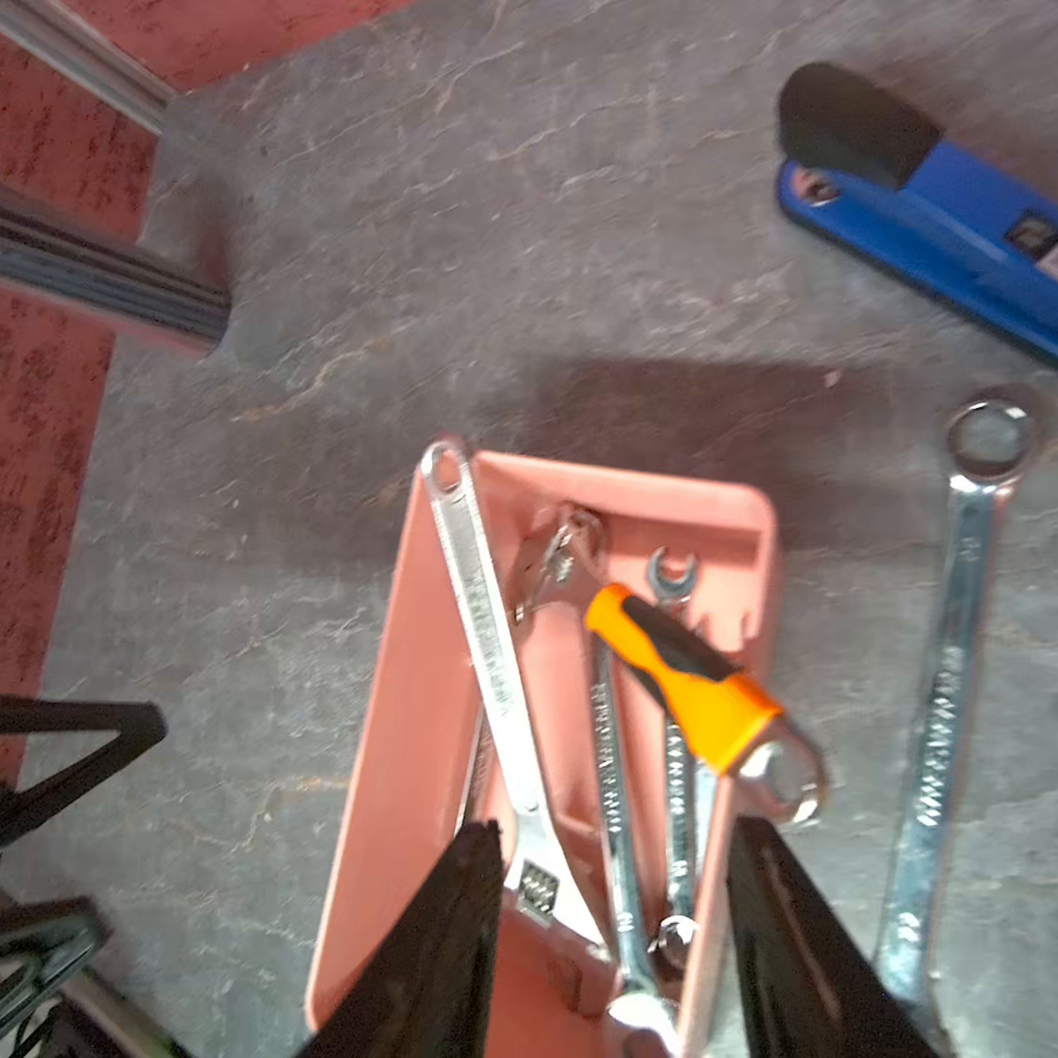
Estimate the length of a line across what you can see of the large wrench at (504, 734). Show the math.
True span ≈ 24.7 cm
Opposite edges: (425, 452), (580, 1005)
Span in pixels = √((580 − 425)² + (1005 − 452)²) = 574 px
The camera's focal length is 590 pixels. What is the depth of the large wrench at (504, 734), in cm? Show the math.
Distance from the camera = focal length × true span / span in pixels = 590 × 24.7 / 574 = 25.4 cm
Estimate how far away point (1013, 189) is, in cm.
21.0
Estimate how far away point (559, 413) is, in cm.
33.5
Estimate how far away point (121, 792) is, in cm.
46.3
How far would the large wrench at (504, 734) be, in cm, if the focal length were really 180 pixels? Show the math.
Distance from the camera = focal length × true span / span in pixels = 180 × 24.7 / 574 = 7.7 cm
